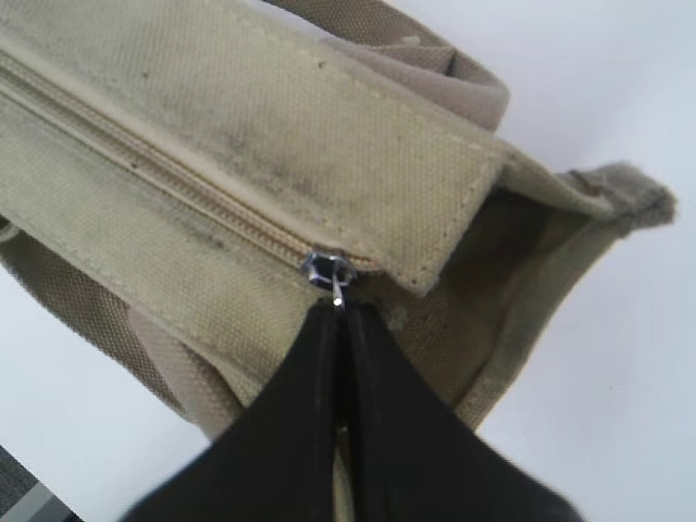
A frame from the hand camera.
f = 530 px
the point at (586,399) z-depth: 27.4 cm
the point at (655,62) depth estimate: 26.2 cm
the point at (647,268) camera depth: 26.6 cm
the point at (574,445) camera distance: 27.5 cm
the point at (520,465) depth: 28.2 cm
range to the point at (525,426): 28.0 cm
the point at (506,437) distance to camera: 28.2 cm
